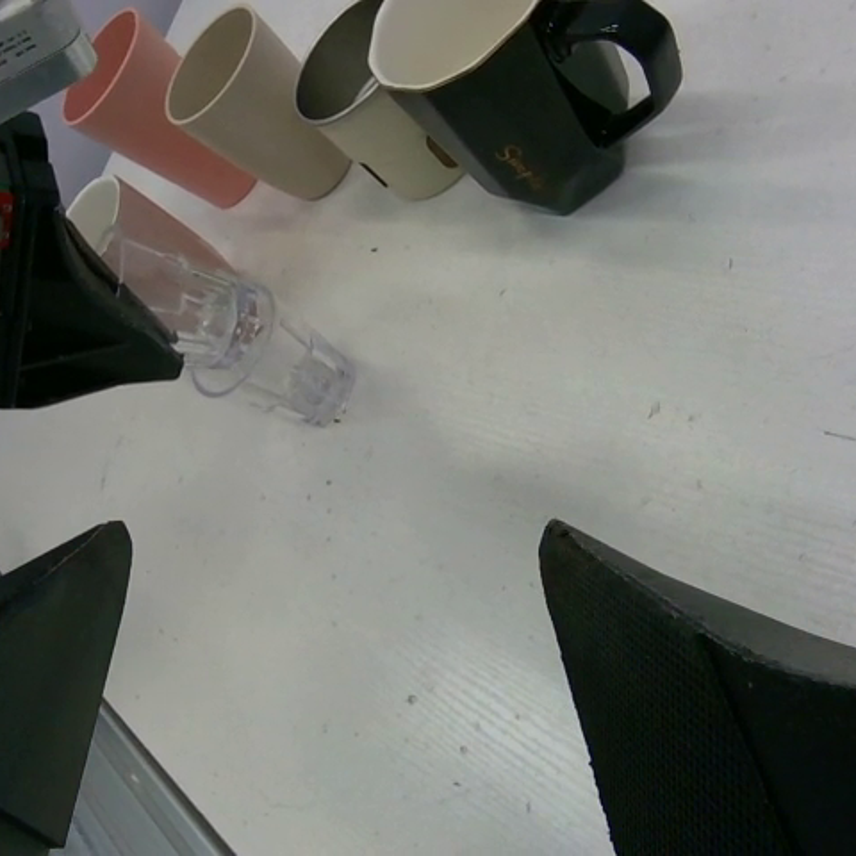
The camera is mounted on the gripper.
Prompt: For the tan cup near <234, 81> to stay on its side of the gripper but get farther away, must it move left or right in the camera's view?
Response: Left.

Prompt: With pixel columns counted from the left edge, is the salmon-pink tumbler near <115, 106>'s column minus the centre column positive or negative?
Response: Negative.

